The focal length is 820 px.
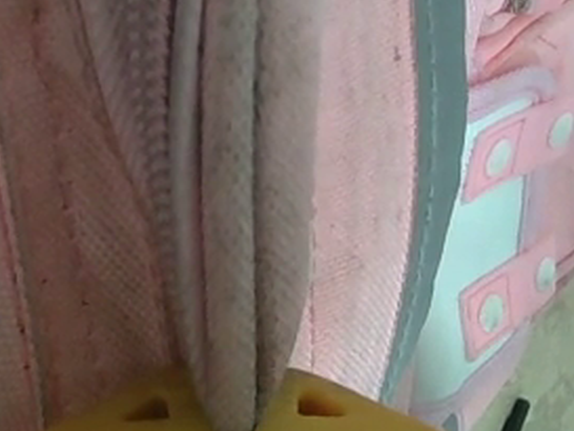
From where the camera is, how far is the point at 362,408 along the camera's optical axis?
84mm

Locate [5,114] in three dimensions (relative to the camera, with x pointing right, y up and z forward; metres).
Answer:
(-0.031, 0.011, 0.088)

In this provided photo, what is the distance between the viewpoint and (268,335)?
8.0 cm

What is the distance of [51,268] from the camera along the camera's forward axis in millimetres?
92

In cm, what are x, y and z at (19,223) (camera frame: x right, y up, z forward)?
(-3.0, -0.1, 9.1)

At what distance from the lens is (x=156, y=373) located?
8.9 centimetres

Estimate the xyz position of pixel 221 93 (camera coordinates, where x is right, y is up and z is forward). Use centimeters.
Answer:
(-0.6, 1.1, 7.4)

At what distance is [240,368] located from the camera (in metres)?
0.079

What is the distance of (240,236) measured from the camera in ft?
0.250

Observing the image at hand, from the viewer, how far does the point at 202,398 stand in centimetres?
8.4

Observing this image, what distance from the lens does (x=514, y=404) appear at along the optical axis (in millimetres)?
530

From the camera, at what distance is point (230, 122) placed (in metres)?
0.074
